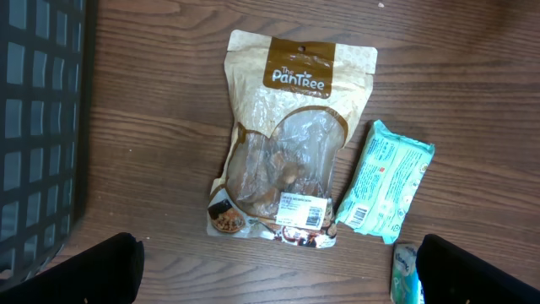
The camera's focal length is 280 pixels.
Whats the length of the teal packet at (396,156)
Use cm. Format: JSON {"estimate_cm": 11.7}
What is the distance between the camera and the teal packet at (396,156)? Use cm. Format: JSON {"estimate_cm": 29.2}
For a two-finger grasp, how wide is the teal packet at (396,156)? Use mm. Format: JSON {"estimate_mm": 71}
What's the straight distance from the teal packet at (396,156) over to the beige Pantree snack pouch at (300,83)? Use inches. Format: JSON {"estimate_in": 5.1}
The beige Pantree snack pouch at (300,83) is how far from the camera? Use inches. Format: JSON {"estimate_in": 11.0}
